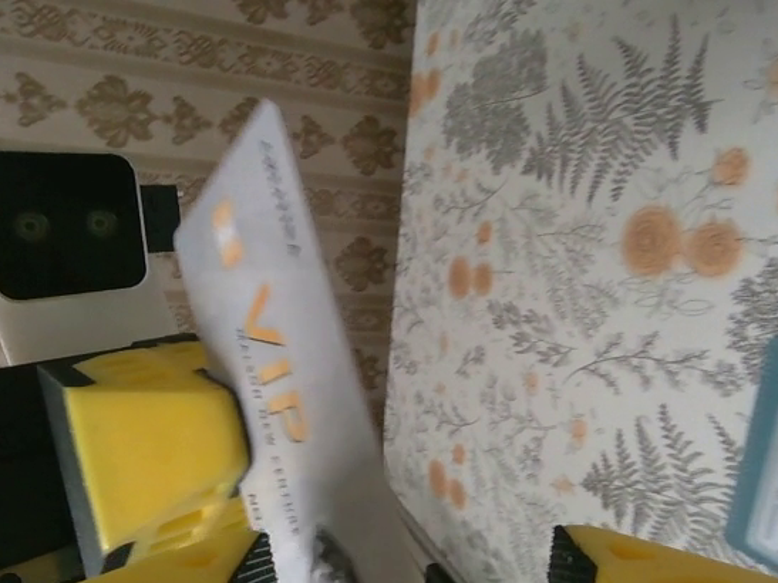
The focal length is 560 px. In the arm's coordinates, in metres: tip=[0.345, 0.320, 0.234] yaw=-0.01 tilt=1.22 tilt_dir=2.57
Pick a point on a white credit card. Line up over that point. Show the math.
White credit card: pixel (317, 491)
Spot straight below the gripper: (412, 552)
Gap right in the image ≈ -0.006 m
Gap up in the image ≈ 0.010 m
Image right, in the arm's axes = (cos(yaw), sin(yaw)) = (cos(-0.01), sin(-0.01)) = (1.000, -0.010)
Image up, in the arm's axes = (-sin(yaw), cos(yaw)) = (0.010, 1.000)
Move = gap right × image right + gap up × image up = -0.006 × (1.000, -0.010) + 0.010 × (0.010, 1.000) = (-0.006, 0.010) m
Target = tip + move = (0.345, 0.320) + (-0.006, 0.010) = (0.339, 0.330) m
Distance to move = √((-0.006)² + 0.010²) = 0.012 m
Lined up before moving (within 0.02 m)? 0.012 < 0.02, so yes
